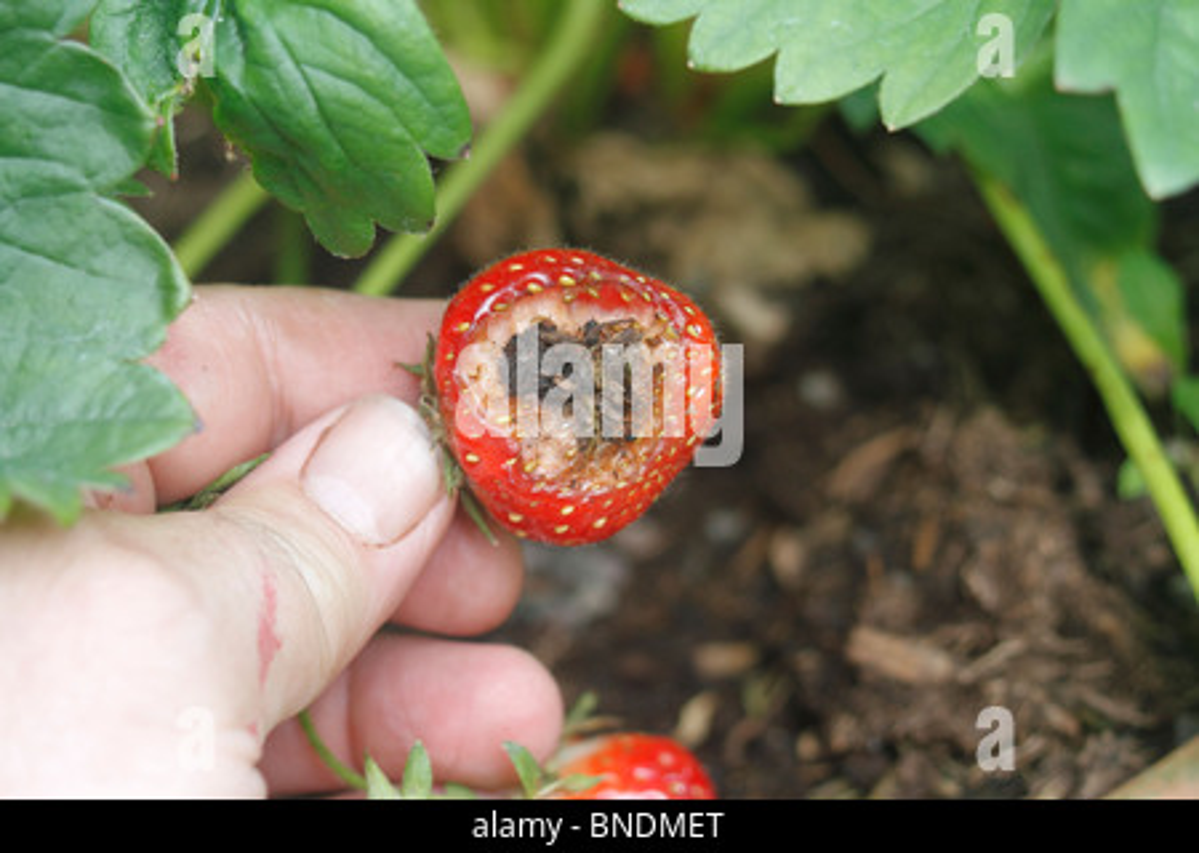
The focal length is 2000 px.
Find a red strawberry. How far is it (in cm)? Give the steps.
Pixel: (574, 390)
Edges: (571, 542), (574, 251)
Apparent size = sqrt((574 - 571)^2 + (542 - 251)^2) = 291 px
Physical size: about 3.0 cm
Distance = focal length * physical size / apparent size = 2000 * 3.0 / 291 = 20.6 cm
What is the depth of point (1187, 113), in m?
0.183
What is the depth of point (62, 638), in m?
0.176
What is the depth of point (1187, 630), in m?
0.252
